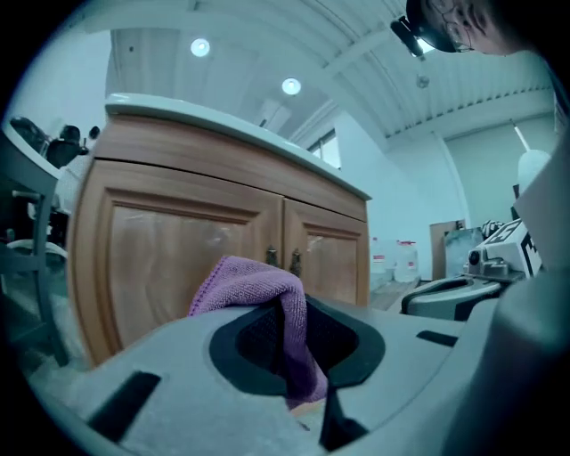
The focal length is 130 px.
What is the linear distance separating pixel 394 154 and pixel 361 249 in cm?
311.3

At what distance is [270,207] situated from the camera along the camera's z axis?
0.192 metres

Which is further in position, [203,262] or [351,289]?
[351,289]

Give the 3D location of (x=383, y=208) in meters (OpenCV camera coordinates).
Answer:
(1.869, -0.376, 2.354)

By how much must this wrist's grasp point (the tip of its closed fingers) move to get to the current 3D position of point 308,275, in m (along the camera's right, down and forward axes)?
(0.025, 0.029, 0.113)

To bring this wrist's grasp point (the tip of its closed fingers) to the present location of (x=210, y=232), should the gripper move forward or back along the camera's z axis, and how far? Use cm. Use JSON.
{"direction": "forward", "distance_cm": 3.9}

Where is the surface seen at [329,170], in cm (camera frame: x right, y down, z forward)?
(8.4, -11.9, 26.1)

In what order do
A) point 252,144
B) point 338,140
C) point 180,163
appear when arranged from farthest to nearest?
1. point 338,140
2. point 252,144
3. point 180,163

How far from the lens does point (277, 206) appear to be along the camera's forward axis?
0.654ft

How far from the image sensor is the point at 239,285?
0.082 m

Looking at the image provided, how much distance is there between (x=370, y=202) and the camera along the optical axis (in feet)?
8.495

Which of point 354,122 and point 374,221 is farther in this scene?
point 354,122

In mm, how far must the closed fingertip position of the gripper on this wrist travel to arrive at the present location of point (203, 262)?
114

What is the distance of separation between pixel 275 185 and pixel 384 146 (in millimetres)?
3258

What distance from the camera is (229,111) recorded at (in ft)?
12.404

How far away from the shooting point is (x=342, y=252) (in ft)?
0.937

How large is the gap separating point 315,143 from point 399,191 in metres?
3.844

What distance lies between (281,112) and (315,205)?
5414mm

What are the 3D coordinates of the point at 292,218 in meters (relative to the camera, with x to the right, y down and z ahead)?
(0.005, -0.014, 0.211)

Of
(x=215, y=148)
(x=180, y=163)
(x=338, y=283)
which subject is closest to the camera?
(x=180, y=163)

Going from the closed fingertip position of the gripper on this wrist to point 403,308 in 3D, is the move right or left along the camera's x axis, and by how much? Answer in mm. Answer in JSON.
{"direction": "right", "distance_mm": 108}

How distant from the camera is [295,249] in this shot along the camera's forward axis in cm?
20.7

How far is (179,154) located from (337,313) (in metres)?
0.224

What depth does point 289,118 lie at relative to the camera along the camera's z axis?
4088 mm

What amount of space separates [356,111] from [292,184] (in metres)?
2.524

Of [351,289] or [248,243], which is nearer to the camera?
[248,243]

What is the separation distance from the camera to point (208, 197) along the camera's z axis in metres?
0.147
